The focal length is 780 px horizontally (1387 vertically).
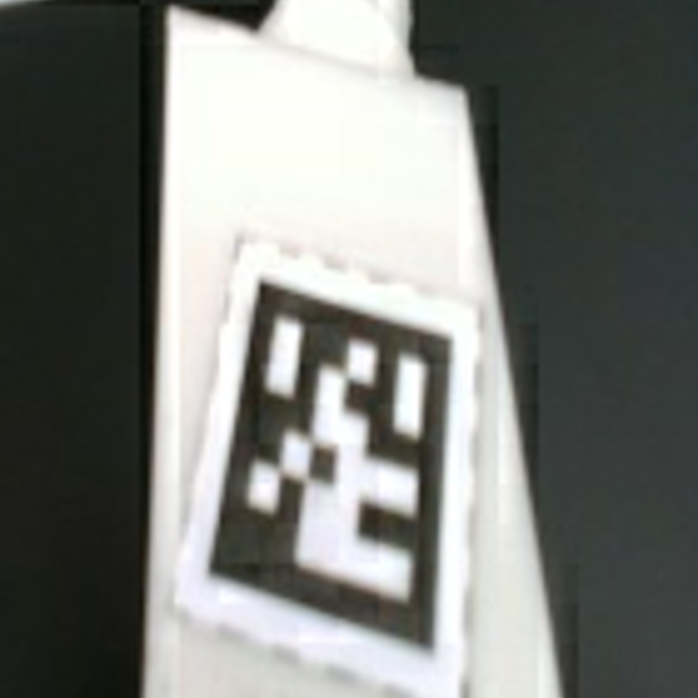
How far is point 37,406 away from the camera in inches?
6.25

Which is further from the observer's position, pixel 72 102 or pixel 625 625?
pixel 72 102

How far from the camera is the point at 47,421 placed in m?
0.158

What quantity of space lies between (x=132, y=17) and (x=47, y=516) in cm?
8.2

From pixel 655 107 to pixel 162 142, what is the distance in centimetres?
12.8

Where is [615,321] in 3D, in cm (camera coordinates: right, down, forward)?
(6.1, -0.3, 18.6)

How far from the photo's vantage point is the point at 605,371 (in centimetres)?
18.1

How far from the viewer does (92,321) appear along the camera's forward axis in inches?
6.59

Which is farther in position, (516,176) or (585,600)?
(516,176)

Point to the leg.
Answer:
(321, 186)

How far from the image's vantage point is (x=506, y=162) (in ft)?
0.654

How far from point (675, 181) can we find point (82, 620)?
0.154 m

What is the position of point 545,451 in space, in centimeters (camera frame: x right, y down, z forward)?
(4.2, 1.2, 17.2)

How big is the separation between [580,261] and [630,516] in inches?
1.52

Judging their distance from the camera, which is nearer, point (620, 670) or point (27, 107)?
point (620, 670)

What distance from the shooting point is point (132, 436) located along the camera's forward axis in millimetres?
159

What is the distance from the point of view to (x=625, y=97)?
0.212 m

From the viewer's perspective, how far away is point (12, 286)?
168 mm
